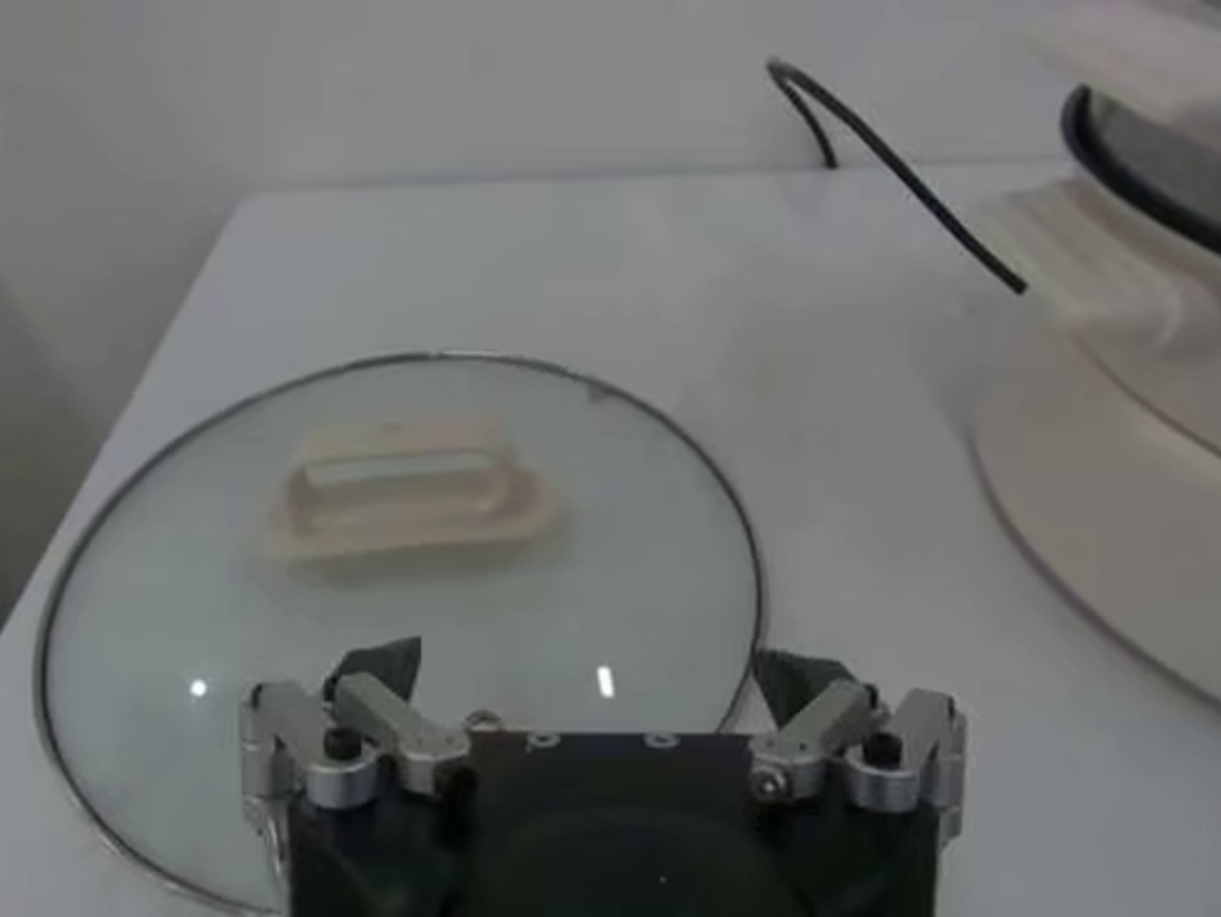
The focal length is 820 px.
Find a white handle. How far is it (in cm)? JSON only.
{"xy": [1125, 300], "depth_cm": 23.7}
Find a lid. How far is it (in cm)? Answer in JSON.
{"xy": [566, 564], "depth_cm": 32.9}
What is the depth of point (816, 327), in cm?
46.1
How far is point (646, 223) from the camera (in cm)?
55.5
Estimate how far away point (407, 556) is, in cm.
33.2
